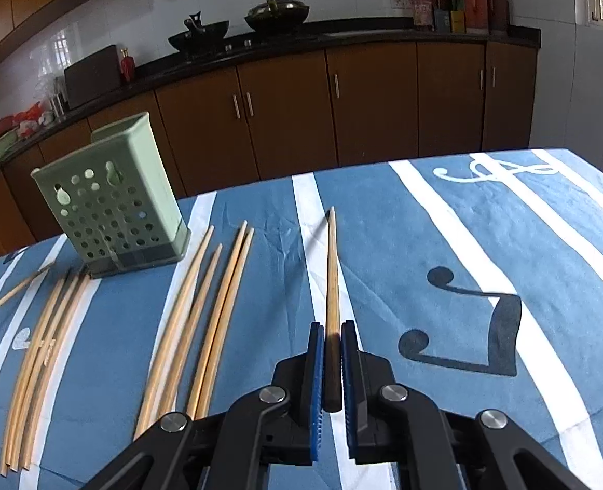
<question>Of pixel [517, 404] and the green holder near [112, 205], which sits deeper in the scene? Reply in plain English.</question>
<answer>Out of pixel [517, 404] and the green holder near [112, 205], the one further from the camera is the green holder near [112, 205].</answer>
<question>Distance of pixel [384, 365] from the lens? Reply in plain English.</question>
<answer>Pixel [384, 365] lies at roughly 92 mm from the camera.</answer>
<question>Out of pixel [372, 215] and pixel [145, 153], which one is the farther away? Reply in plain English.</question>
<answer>Of the pair pixel [372, 215] and pixel [145, 153], the one farther out is pixel [372, 215].</answer>
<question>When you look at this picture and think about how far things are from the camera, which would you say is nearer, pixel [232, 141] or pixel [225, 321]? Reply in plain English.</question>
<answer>In the depth comparison of pixel [232, 141] and pixel [225, 321], the closer one is pixel [225, 321].</answer>
